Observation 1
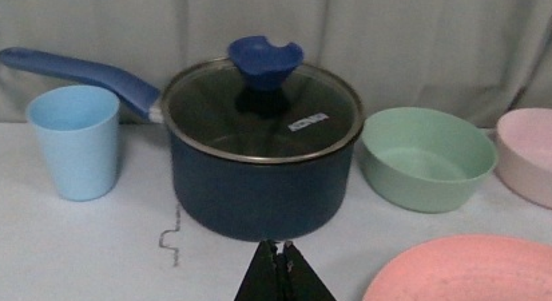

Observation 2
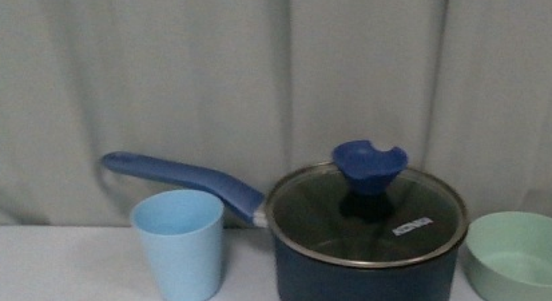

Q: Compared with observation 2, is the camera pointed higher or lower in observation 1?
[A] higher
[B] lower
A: B
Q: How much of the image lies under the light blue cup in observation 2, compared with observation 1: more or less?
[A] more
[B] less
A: B
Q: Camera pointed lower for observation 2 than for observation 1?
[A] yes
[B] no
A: B
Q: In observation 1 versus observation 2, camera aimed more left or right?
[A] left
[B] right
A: B
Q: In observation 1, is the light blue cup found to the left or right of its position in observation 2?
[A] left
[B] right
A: A
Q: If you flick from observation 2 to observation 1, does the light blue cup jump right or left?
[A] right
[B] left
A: B
